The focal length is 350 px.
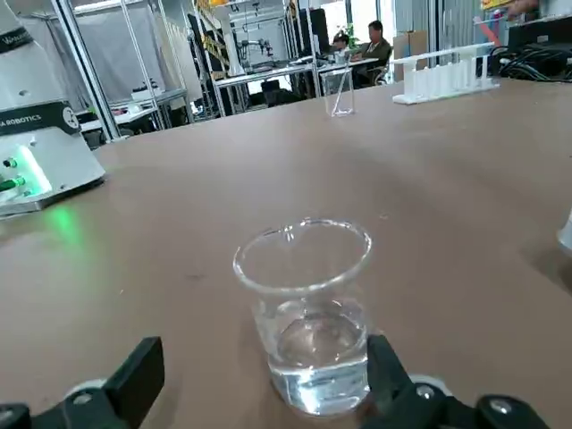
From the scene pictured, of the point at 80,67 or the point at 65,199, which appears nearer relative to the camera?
the point at 65,199

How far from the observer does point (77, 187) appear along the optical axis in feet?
1.923

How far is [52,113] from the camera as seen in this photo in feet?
1.797

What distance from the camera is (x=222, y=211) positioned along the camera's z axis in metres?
0.400

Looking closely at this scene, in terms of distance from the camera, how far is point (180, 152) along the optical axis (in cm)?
76.5

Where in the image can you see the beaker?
(305,312)

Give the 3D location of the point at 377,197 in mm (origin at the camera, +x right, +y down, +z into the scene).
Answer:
(93, -19, 356)

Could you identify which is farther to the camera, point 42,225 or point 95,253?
point 42,225

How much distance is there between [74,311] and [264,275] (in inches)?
5.91

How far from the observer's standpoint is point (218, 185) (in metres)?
0.493

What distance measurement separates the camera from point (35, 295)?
300mm

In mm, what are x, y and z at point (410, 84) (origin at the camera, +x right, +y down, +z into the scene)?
(292, -311, 813)

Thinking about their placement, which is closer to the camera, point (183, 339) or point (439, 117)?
point (183, 339)

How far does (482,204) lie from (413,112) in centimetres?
47.0

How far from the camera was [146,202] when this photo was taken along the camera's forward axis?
484 mm

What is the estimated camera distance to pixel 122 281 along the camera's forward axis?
0.293m

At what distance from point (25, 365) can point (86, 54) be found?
3.900ft

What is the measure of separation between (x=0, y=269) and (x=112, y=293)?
180 mm
